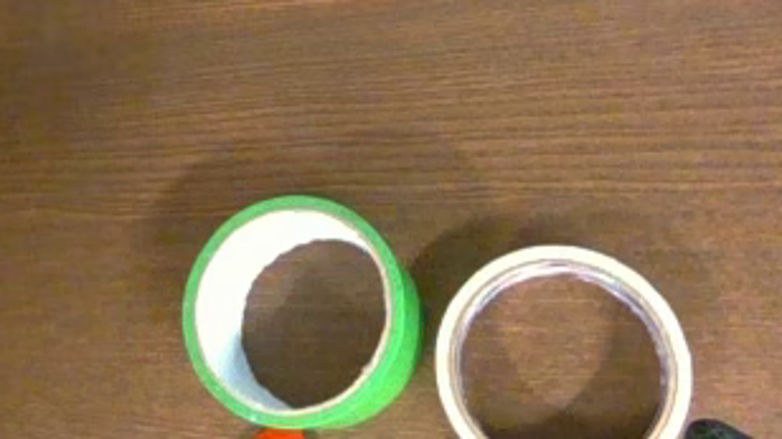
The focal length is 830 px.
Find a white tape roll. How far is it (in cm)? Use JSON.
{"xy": [547, 260], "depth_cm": 32.4}
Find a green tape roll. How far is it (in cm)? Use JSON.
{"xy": [288, 222], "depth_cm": 34.8}
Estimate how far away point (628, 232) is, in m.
0.338
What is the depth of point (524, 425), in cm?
32.9
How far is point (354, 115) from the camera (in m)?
0.395
